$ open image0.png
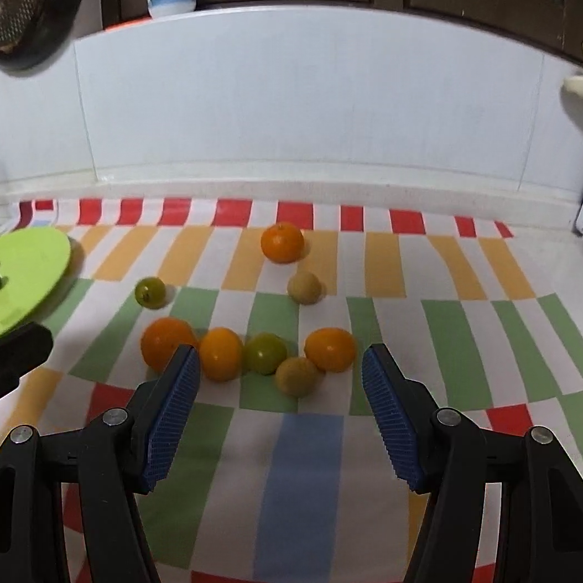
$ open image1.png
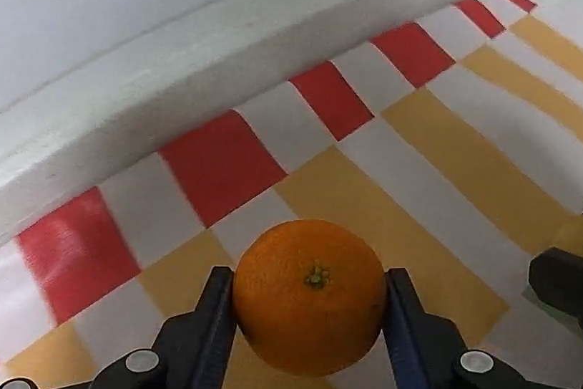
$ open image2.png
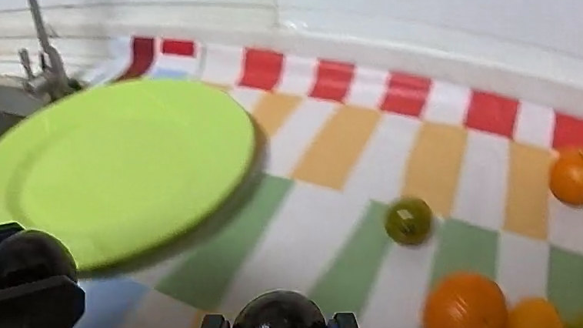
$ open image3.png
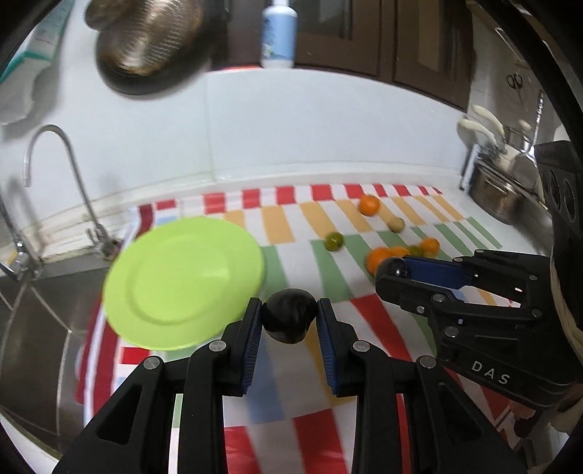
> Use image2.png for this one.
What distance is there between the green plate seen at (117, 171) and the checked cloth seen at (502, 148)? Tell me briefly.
Roughly 0.289 m.
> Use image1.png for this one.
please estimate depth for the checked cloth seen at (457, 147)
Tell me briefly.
The checked cloth seen at (457, 147) sits about 0.211 m away.
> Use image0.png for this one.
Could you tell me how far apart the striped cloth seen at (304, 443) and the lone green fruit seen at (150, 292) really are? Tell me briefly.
About 0.172 m apart.
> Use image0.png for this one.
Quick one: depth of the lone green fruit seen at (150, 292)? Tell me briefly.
Depth: 0.271 m.
